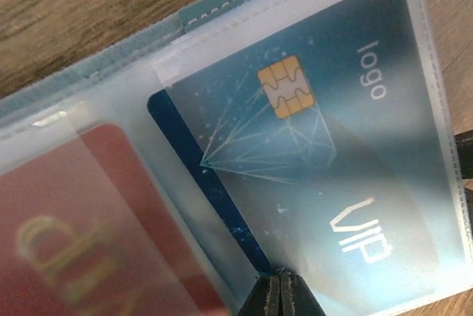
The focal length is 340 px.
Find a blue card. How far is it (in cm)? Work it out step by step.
Position in the image: (304, 134)
Edge pixels: (226, 225), (435, 125)
Size in pixels = √((435 − 226)² + (225 − 125)²) = 232 px
True size ≈ 5.3 cm
Depth = focal length × true size / size in pixels = 340 × 5.3 / 232 = 7.8 cm
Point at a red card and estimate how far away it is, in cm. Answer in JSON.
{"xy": [107, 294], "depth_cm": 6.1}
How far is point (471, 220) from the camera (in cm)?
9.5
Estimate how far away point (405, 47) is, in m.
0.065
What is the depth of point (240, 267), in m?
0.083
